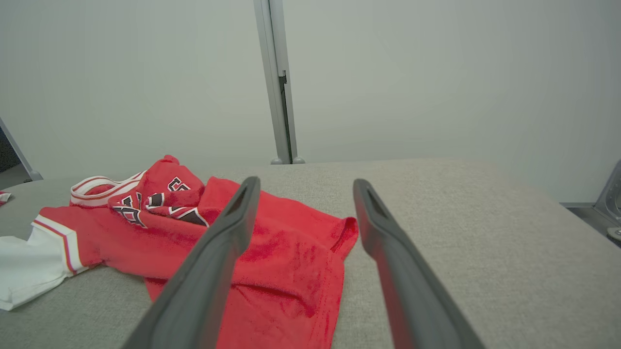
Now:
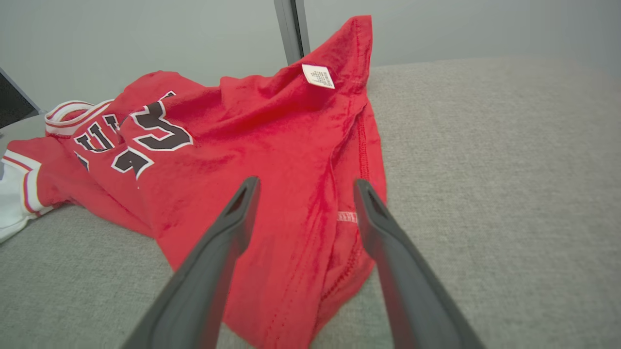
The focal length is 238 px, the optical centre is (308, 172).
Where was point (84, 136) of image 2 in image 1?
[117, 208]
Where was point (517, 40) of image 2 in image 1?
[455, 140]
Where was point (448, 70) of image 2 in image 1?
[398, 169]
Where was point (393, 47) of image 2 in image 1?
[362, 141]
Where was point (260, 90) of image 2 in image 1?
hidden
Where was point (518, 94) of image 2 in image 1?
[443, 191]
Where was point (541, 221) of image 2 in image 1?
[449, 281]
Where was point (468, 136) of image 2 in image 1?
[407, 221]
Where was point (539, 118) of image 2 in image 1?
[455, 209]
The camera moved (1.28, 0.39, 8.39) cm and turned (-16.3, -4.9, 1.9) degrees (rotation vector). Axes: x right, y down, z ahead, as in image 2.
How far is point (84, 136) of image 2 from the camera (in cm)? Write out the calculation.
Same point in image 1: (117, 208)
Lens distortion: too large to triangulate
Depth ≈ 22.5 cm
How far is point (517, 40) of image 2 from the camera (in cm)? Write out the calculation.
Same point in image 1: (455, 140)
Lens distortion: too large to triangulate
Depth ≈ 49.0 cm
